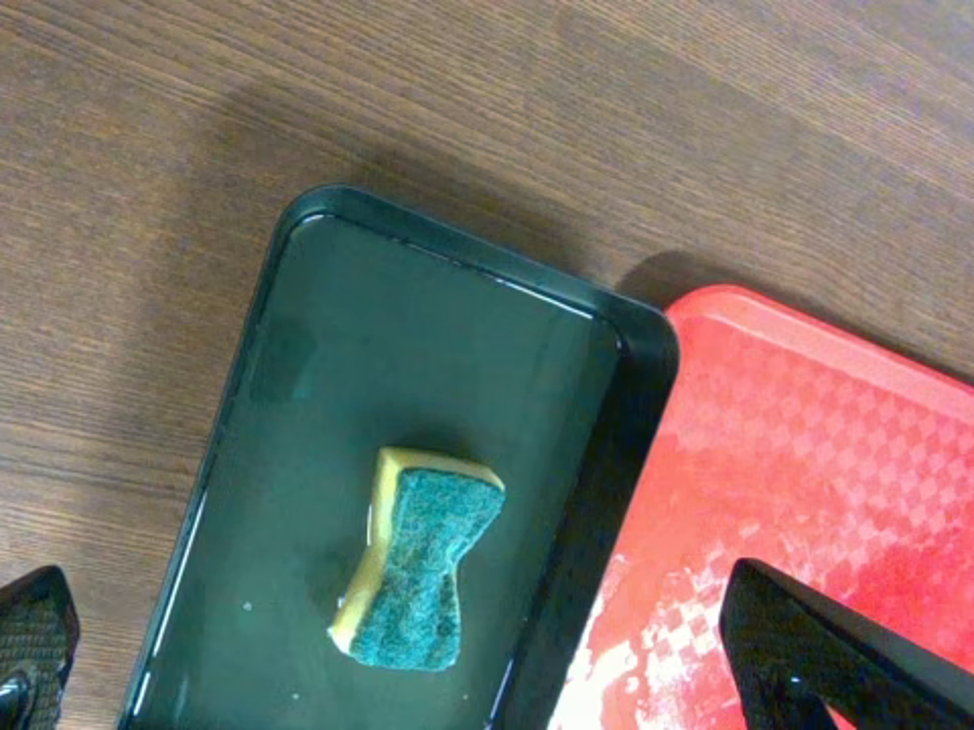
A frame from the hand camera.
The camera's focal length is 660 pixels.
Question: If the gripper were to line up with the black tray @ (301, 347), would it shift left or right?
Answer: left

Question: How much reach is still needed along the approach axis to get level with the black tray @ (301, 347)?
Answer: 7.5 in

Question: Check the distance from my fingertips to the sponge @ (412, 568).
Answer: 7.9 in

